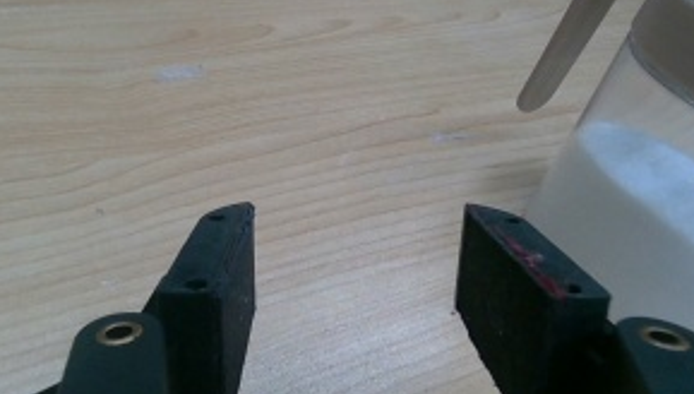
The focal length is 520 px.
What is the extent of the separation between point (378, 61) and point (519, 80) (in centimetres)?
8.0

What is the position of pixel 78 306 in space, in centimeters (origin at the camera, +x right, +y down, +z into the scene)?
(-7.6, 3.1, 14.0)

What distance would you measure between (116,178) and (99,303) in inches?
2.12

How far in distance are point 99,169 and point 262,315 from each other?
0.278 feet

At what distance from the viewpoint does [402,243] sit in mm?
184

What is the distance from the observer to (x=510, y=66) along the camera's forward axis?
1.006ft

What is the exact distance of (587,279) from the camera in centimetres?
7.7

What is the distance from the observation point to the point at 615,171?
160 millimetres

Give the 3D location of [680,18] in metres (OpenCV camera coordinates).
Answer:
(0.084, -0.045, 0.140)

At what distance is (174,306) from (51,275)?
0.100 metres

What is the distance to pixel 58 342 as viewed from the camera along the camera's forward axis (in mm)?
131

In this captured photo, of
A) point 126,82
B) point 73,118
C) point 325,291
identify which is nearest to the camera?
point 325,291

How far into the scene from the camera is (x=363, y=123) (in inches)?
9.24

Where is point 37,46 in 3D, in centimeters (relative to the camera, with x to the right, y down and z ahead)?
(-14.3, -7.0, 23.1)

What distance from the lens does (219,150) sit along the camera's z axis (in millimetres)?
202

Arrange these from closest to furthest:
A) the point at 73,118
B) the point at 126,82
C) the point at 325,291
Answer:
the point at 325,291 → the point at 73,118 → the point at 126,82

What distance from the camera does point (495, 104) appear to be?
0.271 metres

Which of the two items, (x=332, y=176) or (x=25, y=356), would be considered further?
(x=332, y=176)

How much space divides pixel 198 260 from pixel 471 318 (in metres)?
0.053

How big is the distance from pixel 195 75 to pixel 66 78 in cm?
5.6

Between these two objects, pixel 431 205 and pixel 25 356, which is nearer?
pixel 25 356

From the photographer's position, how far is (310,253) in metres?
0.173

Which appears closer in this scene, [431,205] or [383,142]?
[431,205]
